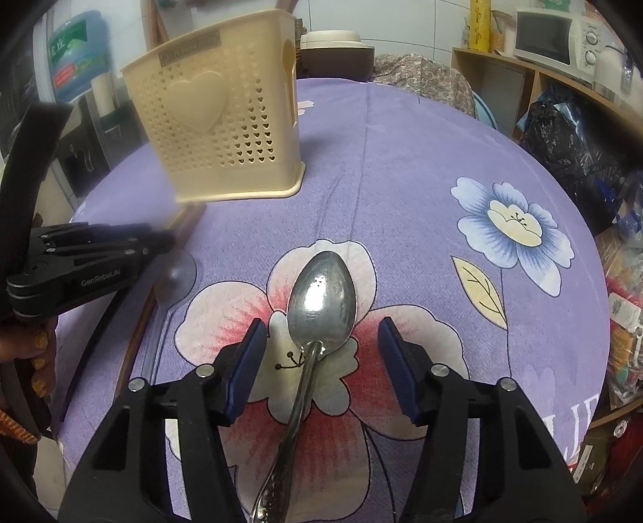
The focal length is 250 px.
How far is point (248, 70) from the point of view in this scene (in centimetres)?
12.2

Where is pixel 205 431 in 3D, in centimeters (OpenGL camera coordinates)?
(-3.1, -4.5, -4.8)

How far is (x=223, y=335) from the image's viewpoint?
0.128 metres

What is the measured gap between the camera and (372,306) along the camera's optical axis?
13.6 centimetres

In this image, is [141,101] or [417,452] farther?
[141,101]

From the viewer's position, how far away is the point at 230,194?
0.688 ft

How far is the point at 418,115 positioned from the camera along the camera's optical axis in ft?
1.130

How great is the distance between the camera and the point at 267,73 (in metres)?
0.125

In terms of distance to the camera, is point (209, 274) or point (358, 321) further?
point (209, 274)

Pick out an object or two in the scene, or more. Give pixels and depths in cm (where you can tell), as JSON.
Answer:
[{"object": "translucent grey spoon", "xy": [179, 274], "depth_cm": 14.9}, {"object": "metal spoon", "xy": [321, 297], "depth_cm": 12.1}, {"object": "holder", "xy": [225, 133], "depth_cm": 16.2}, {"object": "microwave", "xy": [554, 36]}]

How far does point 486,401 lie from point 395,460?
0.175 ft

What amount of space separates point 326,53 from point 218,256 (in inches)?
27.79

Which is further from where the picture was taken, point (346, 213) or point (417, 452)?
point (346, 213)

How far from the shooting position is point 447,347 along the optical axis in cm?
11.5

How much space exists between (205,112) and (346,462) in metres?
0.231

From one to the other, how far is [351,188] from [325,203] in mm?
30

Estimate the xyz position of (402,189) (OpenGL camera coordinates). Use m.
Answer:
(0.071, 0.063, -0.207)

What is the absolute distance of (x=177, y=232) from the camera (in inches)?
7.38
